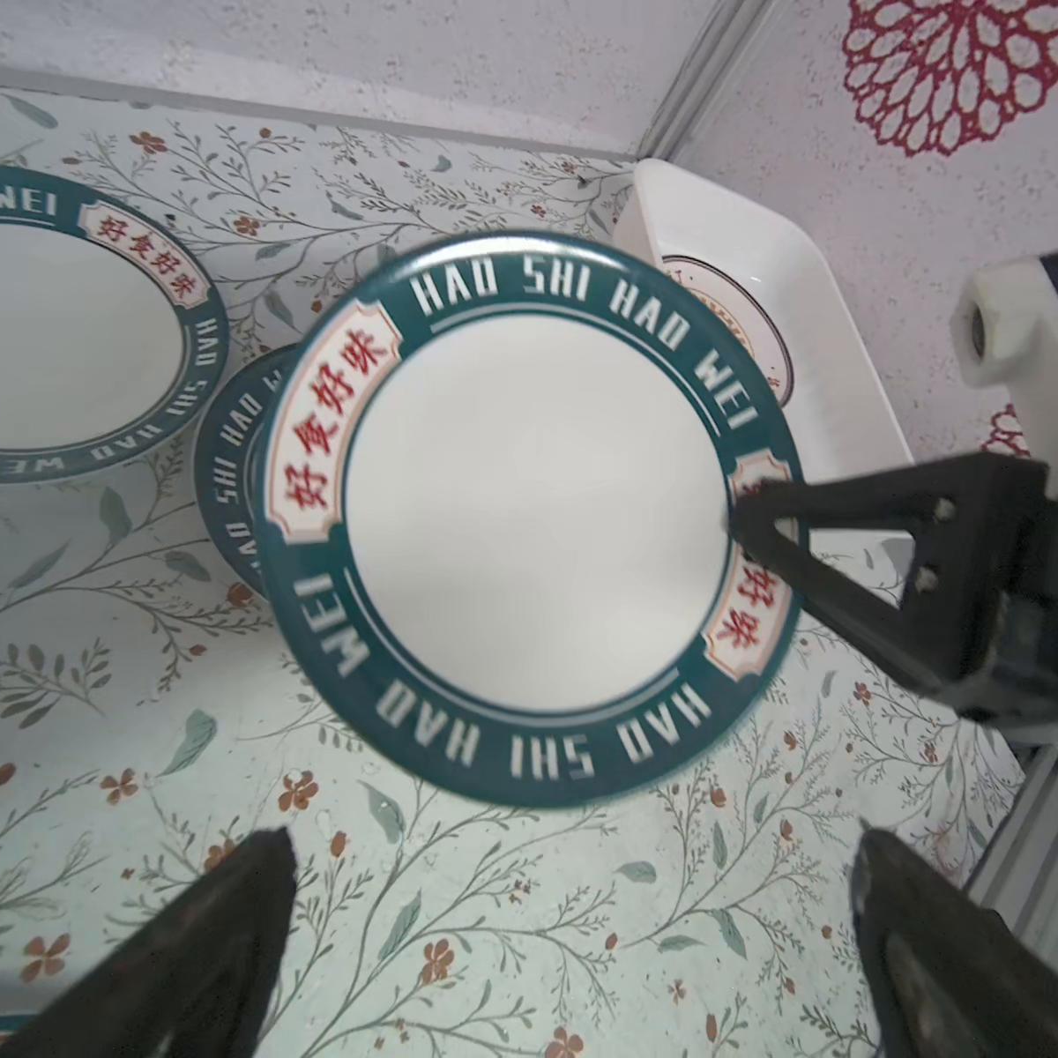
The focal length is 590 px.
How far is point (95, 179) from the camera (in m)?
0.346
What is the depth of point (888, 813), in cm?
43.9
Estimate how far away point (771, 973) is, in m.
0.345
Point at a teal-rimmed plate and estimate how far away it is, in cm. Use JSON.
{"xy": [529, 420], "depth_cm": 20.2}
